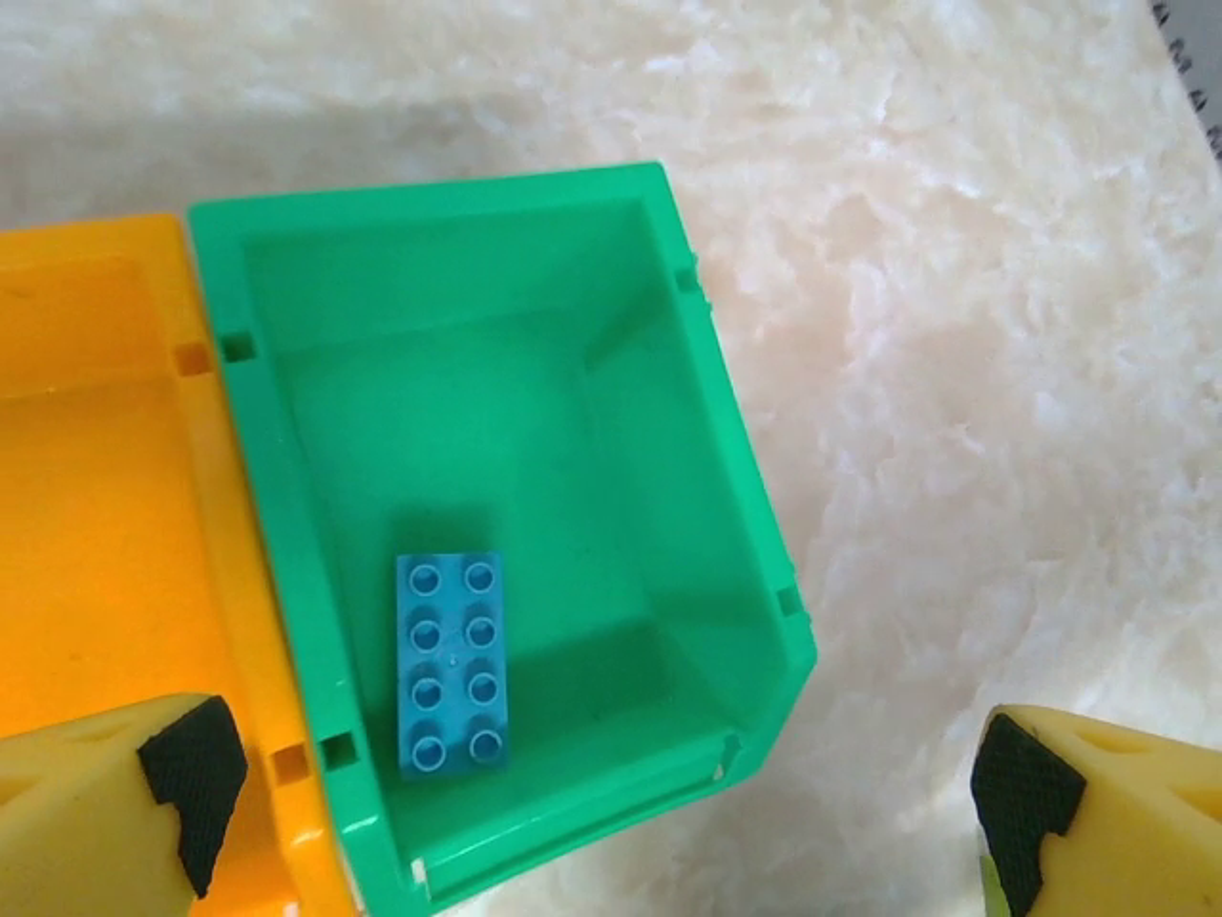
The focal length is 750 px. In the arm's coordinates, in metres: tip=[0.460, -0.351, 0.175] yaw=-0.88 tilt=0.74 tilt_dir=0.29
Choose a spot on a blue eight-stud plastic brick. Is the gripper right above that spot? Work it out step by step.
Blue eight-stud plastic brick: pixel (447, 593)
Going straight down, the gripper lands at: (447, 676)
Gap right in the image ≈ 0.000 m
Gap up in the image ≈ 0.023 m
Image right, in the arm's axes = (cos(yaw), sin(yaw)) = (cos(-0.88), sin(-0.88)) = (0.637, -0.771)
Image up, in the arm's axes = (-sin(yaw), cos(yaw)) = (0.771, 0.637)
Move = gap right × image right + gap up × image up = 0.000 × (0.637, -0.771) + 0.023 × (0.771, 0.637) = (0.018, 0.015) m
Goal = tip + move = (0.460, -0.351) + (0.018, 0.015) = (0.478, -0.336) m
Length of the move = √(0.018² + 0.015²) = 0.023 m
Lined up (within 0.02 m)? 0.023 ≥ 0.02, so no
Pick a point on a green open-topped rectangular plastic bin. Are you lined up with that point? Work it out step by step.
Green open-topped rectangular plastic bin: pixel (472, 363)
Going straight down, the gripper lands at: (447, 676)
Gap right in the image ≈ 0.007 m
Gap up in the image ≈ 0.103 m
Image right, in the arm's axes = (cos(yaw), sin(yaw)) = (cos(-0.88), sin(-0.88)) = (0.637, -0.771)
Image up, in the arm's axes = (-sin(yaw), cos(yaw)) = (0.771, 0.637)
Move = gap right × image right + gap up × image up = 0.007 × (0.637, -0.771) + 0.103 × (0.771, 0.637) = (0.084, 0.060) m
Goal = tip + move = (0.460, -0.351) + (0.084, 0.060) = (0.544, -0.291) m
Length of the move = √(0.084² + 0.060²) = 0.103 m
Lined up (within 0.02 m)? 0.103 ≥ 0.02, so no
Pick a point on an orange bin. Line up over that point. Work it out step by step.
Orange bin: pixel (134, 574)
Going straight down, the gripper lands at: (447, 676)
Gap right in the image ≈ -0.087 m
Gap up in the image ≈ 0.028 m
Image right, in the arm's axes = (cos(yaw), sin(yaw)) = (cos(-0.88), sin(-0.88)) = (0.637, -0.771)
Image up, in the arm's axes = (-sin(yaw), cos(yaw)) = (0.771, 0.637)
Move = gap right × image right + gap up × image up = -0.087 × (0.637, -0.771) + 0.028 × (0.771, 0.637) = (-0.034, 0.085) m
Goal = tip + move = (0.460, -0.351) + (-0.034, 0.085) = (0.426, -0.266) m
Length of the move = √((-0.034)² + 0.085²) = 0.092 m
Lined up already (within 0.02 m)? 0.092 ≥ 0.02, so no
